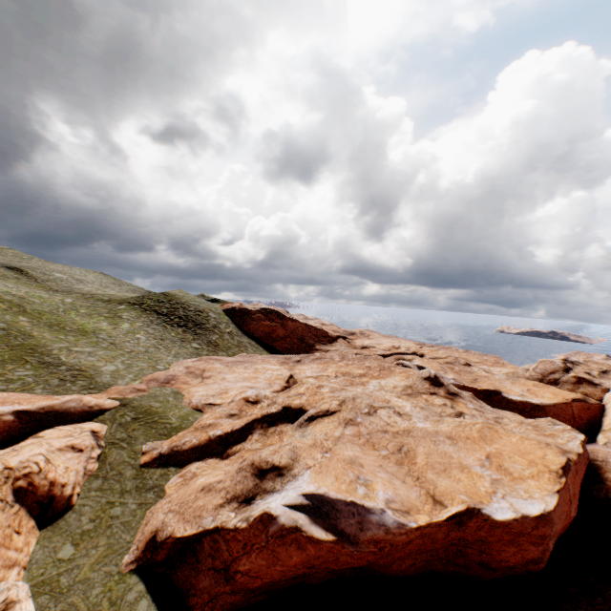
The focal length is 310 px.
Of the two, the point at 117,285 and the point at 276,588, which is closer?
the point at 276,588

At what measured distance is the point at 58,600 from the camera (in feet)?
43.9

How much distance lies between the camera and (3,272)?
57.1 meters

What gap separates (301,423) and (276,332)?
36361 mm

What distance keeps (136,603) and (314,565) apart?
8.35 metres

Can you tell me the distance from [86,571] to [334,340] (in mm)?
56611

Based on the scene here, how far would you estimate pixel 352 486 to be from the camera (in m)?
17.2

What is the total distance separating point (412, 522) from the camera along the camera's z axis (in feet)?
51.3

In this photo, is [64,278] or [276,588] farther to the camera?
[64,278]

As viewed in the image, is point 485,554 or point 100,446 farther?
point 100,446

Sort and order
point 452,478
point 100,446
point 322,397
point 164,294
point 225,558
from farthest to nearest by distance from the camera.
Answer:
1. point 164,294
2. point 322,397
3. point 100,446
4. point 452,478
5. point 225,558

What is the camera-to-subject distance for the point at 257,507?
1550 cm

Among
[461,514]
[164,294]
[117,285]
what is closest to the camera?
[461,514]

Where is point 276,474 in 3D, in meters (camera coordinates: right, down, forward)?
(-1.69, 9.85, 17.77)

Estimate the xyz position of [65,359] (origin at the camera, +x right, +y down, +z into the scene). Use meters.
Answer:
(-23.68, 5.32, 30.12)

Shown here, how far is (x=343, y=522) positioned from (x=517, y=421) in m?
26.9

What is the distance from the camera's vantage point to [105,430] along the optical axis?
23141 mm

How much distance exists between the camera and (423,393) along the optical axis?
3762 cm

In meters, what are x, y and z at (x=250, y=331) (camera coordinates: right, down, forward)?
(-10.85, 5.19, 60.41)

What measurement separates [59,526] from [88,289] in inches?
2301

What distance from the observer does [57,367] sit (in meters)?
28.6

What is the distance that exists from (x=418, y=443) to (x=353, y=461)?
24.9 ft

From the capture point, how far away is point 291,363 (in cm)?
4628
